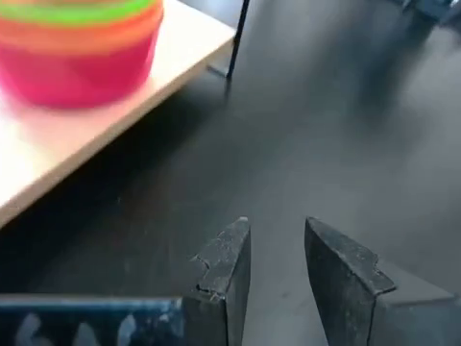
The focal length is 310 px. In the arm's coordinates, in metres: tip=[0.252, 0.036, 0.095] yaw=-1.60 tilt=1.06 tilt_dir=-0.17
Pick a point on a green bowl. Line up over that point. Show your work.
Green bowl: pixel (67, 14)
Where the gripper would land: (227, 315)
Gap right in the image ≈ -0.100 m
Gap up in the image ≈ 0.092 m
Image right, in the arm's axes = (cos(yaw), sin(yaw)) = (cos(-1.60), sin(-1.60)) = (-0.029, -1.000)
Image up, in the arm's axes = (-sin(yaw), cos(yaw)) = (1.000, -0.029)
Move = gap right × image right + gap up × image up = -0.100 × (-0.029, -1.000) + 0.092 × (1.000, -0.029) = (0.095, 0.097) m
Target = tip + move = (0.252, 0.036) + (0.095, 0.097) = (0.347, 0.133) m
Length of the move = √(0.095² + 0.097²) = 0.136 m
Lined up to begin with (within 0.02 m)? 0.136 ≥ 0.02, so no
